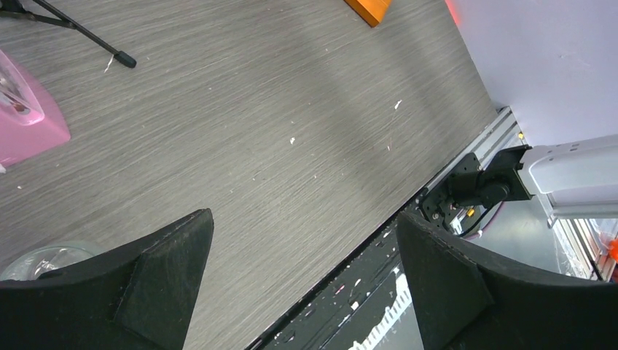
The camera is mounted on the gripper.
Operator: Distance between the spot at (x=46, y=260) and the spot at (x=303, y=270) please
1) 288 millimetres 2) 481 millimetres
Robot: 1
Operator: Depth to the spot at (x=46, y=260), please.
1) 164 millimetres 2) 571 millimetres 3) 306 millimetres
Robot: 3
Operator: Taking the spot at (x=102, y=259) as the reference, how far behind it is the spot at (x=407, y=316) in depth?
1) 748 millimetres 2) 429 millimetres
Robot: 2
